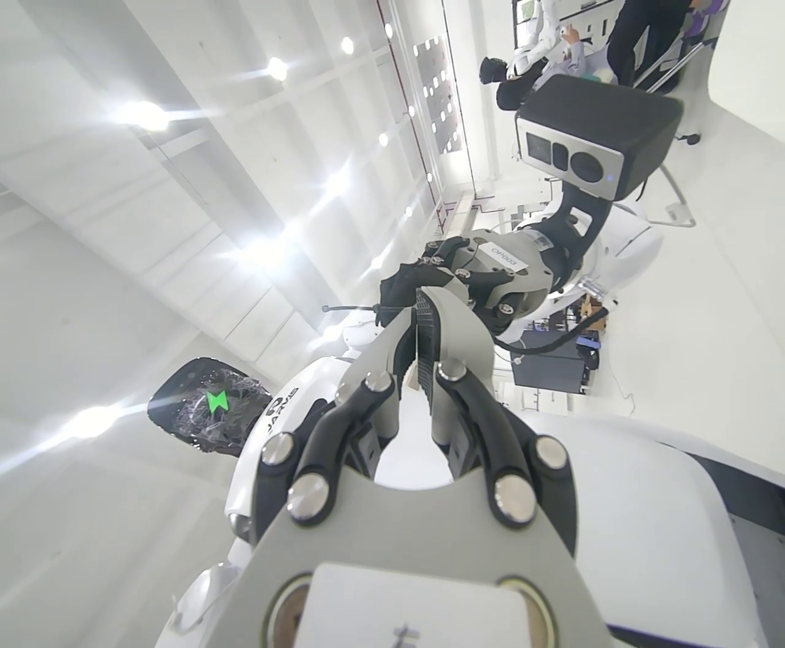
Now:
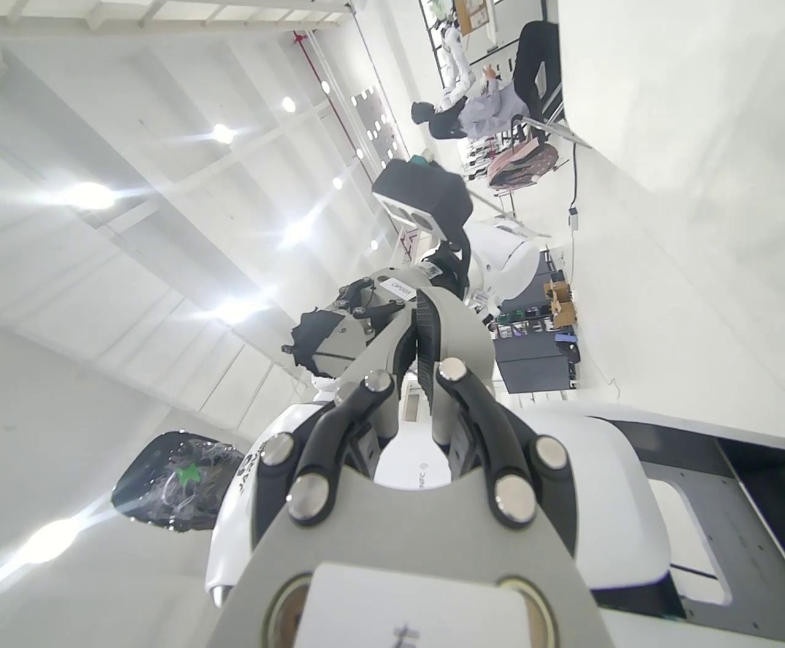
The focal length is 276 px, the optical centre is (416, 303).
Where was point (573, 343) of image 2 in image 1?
[594, 350]
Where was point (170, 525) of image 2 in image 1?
[196, 443]
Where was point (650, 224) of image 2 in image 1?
[728, 238]
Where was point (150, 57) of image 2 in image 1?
out of view
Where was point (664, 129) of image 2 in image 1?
out of view
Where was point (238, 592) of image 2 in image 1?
on the gripper
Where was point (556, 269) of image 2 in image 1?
hidden
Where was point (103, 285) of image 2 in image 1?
[151, 206]
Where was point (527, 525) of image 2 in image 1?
on the gripper
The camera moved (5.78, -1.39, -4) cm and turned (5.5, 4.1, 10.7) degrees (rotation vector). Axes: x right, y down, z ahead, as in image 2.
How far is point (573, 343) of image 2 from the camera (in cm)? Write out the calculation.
Same point in image 1: (594, 350)
Lens distortion: small
With the camera's turn undone = (594, 350) rotated by (-5.5, -4.1, -10.7) degrees = (577, 344)
Disparity in x = 577 - 573 = 4 px, too small to triangulate
Depth ~ 447.4 cm
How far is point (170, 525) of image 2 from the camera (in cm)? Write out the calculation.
Same point in image 1: (196, 443)
Lens distortion: small
With the camera's turn undone = (196, 443) rotated by (-5.5, -4.1, -10.7) degrees = (183, 535)
Disparity in x = 183 - 170 = 13 px
Pixels from centre = 183 - 416 = -233 px
Depth = (focal length * move right - pixels from centre * move ahead) / disparity = (276 * 5.78 - (-233) * (-4)) / 13 = (1595.28 - 932) / 13 = 663.28 / 13 = 51.0 cm
